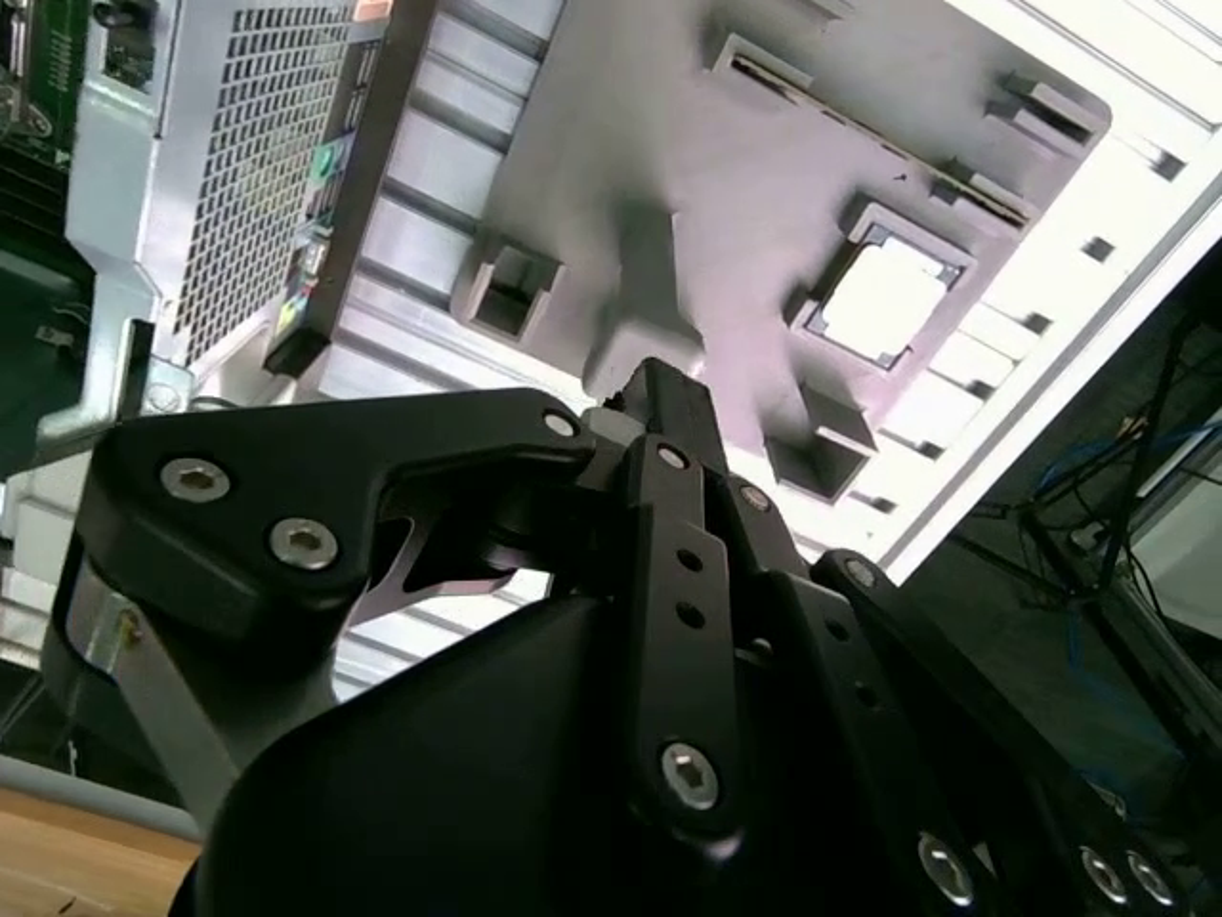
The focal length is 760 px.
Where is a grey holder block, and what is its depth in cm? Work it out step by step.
Position in the image: (825, 463)
Edges: (794, 484), (848, 407)
Size in pixels = sqrt((848 - 794)^2 + (484 - 407)^2) = 94 px
Actual size ≈ 4.5 cm
Distance = focal length * actual size / size in pixels = 760 * 4.5 / 94 = 36.4 cm
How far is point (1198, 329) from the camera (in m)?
1.182
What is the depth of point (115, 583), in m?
0.074
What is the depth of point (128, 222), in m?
0.174
